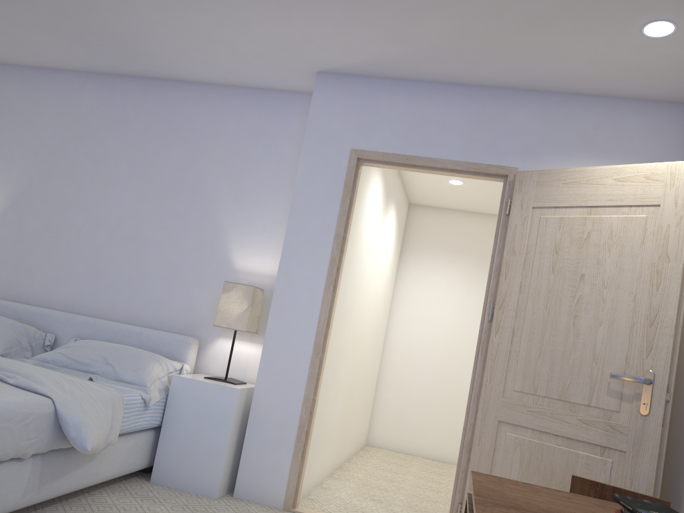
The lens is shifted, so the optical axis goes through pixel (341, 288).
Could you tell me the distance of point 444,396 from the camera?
5840 millimetres

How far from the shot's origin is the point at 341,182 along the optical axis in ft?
11.1

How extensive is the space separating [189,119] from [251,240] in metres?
0.96

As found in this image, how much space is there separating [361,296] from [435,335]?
72.1 inches

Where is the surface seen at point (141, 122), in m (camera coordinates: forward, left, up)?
(4.05, 1.37, 1.13)

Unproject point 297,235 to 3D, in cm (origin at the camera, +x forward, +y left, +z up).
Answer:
(341, 26, 30)

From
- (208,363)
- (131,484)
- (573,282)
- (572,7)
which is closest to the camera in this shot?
(572,7)

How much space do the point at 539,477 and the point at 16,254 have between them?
11.9 feet

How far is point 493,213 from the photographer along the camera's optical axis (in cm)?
591

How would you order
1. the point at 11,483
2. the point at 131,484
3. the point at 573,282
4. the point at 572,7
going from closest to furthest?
the point at 11,483
the point at 572,7
the point at 573,282
the point at 131,484

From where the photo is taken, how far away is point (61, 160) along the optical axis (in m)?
4.14

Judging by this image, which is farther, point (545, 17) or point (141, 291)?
point (141, 291)

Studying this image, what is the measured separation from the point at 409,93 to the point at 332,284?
1.18 m

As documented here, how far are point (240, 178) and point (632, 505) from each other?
10.0 ft

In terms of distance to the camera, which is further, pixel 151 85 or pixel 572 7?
pixel 151 85

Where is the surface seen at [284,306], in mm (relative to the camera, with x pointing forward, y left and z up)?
(3370, 325, -106)

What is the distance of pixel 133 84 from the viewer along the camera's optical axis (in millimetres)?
4100

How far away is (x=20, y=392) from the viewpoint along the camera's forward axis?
7.87 feet

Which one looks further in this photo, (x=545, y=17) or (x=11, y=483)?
(x=545, y=17)

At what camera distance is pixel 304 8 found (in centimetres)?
286

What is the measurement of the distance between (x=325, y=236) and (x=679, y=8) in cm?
194

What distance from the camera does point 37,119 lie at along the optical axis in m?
4.22

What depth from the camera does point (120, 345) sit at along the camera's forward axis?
3.47 m
